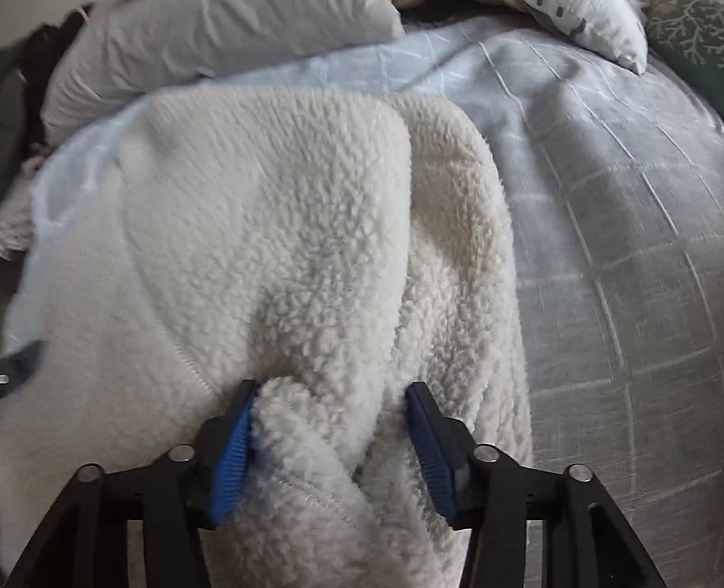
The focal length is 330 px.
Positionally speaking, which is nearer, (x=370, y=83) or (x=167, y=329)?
(x=167, y=329)

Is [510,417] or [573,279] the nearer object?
[510,417]

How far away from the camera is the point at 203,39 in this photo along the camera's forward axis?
33.7cm

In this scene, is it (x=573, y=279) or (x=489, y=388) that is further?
(x=573, y=279)

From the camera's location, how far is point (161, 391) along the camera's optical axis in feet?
0.314

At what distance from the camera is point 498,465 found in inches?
2.74

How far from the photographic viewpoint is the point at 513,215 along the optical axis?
0.211 metres

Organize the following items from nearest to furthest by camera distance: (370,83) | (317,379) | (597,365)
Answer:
(317,379)
(597,365)
(370,83)

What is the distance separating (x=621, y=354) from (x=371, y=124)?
174 millimetres

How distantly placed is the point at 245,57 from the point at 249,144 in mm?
360

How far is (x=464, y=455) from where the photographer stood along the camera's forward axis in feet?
0.244

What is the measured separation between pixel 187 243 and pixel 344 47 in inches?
14.42

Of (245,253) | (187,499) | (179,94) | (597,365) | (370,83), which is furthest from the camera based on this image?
(370,83)

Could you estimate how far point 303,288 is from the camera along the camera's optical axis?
10.6 centimetres

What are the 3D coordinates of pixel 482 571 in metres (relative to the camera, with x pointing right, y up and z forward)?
(0.022, -0.048, 0.041)

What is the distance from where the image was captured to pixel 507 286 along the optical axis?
0.395 feet

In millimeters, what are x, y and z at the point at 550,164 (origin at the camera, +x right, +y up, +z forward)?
(149, 101, 218)

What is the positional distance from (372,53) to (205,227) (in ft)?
1.149

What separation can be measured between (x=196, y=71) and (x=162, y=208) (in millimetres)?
436

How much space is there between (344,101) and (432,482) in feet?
0.512

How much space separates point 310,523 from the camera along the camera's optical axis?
0.070 meters

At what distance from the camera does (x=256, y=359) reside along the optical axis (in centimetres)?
10.2

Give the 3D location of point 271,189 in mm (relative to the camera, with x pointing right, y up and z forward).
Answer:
(-36, 42, 127)
